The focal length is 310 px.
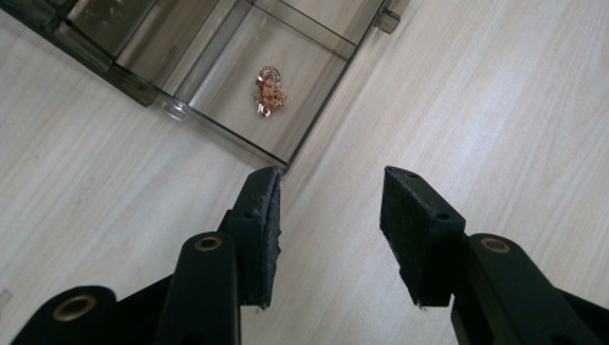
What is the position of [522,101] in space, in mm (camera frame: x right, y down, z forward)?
(127, -42, 180)

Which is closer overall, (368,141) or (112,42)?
(112,42)

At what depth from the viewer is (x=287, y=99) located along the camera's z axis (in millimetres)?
173

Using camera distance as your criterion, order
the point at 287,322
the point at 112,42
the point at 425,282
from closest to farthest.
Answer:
the point at 425,282, the point at 112,42, the point at 287,322

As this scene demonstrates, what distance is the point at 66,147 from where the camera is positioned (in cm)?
16.5

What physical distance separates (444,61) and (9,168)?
0.246 meters

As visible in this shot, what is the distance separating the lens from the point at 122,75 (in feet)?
0.465

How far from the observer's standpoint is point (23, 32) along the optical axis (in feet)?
0.559

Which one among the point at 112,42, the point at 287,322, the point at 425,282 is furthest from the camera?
the point at 287,322

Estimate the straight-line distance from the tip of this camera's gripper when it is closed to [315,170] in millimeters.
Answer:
58

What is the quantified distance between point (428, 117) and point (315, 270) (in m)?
0.106

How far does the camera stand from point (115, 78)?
0.447 ft

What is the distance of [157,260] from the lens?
0.161 m

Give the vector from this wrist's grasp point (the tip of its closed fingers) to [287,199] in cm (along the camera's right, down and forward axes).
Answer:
(-1.9, 0.7, 5.4)

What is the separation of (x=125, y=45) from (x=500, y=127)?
19.7cm

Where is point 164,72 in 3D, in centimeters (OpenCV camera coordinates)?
(-7.8, -5.5, 17.2)

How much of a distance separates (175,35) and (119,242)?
4.59 inches

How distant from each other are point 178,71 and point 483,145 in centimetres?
17.6

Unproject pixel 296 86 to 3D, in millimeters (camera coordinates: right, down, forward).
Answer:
(-5, -48, 175)

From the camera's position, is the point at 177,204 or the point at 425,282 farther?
the point at 177,204

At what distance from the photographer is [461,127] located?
0.580 ft

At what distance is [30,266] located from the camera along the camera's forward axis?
158mm

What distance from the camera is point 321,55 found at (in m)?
0.177

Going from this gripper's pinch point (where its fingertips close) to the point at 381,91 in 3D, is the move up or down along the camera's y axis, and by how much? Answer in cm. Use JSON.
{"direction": "up", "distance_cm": 5.4}

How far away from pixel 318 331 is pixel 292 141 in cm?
10.1

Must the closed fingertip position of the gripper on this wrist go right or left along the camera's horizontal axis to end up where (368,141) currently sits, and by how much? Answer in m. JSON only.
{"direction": "right", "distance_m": 0.026}

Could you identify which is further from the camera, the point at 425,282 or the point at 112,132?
the point at 112,132
